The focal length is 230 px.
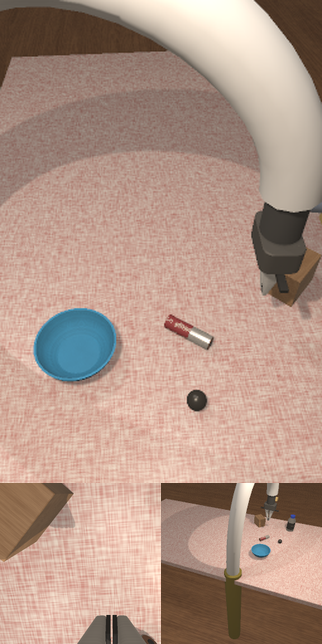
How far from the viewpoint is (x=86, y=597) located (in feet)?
0.686

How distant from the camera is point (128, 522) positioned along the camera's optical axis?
0.604ft

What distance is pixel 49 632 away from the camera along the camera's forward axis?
0.226m

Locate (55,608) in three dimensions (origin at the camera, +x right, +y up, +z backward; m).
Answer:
(-0.023, -0.042, -0.217)

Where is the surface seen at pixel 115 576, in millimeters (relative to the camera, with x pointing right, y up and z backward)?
(31, -11, -199)

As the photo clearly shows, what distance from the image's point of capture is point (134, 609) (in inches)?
8.11

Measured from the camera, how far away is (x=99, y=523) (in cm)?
18.8

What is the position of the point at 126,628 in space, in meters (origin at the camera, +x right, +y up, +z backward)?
(0.020, -0.029, -0.101)

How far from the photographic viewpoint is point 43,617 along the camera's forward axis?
22.1cm

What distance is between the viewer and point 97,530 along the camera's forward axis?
0.623 feet

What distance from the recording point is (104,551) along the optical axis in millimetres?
194

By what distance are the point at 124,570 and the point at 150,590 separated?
3.0cm

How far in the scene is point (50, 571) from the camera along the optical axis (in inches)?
8.13
